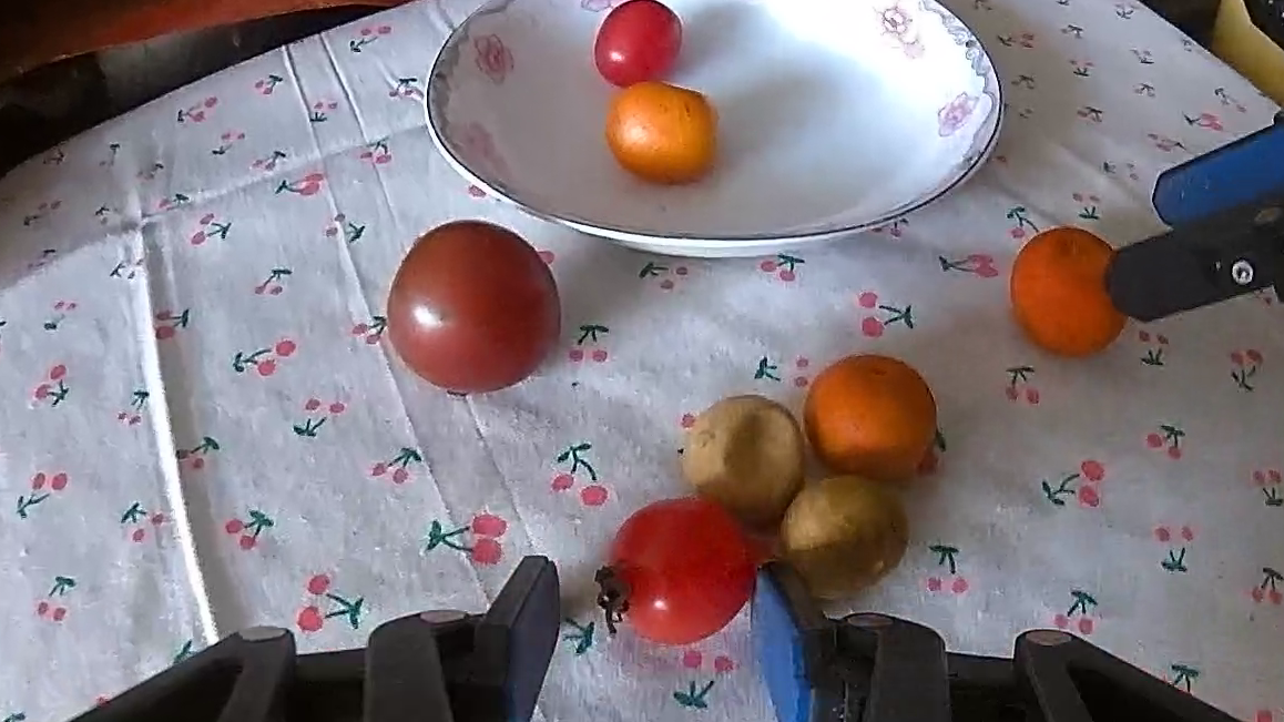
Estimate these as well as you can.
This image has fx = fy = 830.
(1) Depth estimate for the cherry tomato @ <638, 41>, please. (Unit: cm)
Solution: About 26.7 centimetres
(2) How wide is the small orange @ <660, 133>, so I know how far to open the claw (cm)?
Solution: About 3.3 centimetres
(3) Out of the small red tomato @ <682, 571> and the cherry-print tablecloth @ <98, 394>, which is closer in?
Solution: The small red tomato
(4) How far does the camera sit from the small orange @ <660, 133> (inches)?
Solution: About 9.1 inches
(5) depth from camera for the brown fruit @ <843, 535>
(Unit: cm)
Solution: About 16.0 centimetres
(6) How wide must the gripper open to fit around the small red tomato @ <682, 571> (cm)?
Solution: About 2.7 centimetres
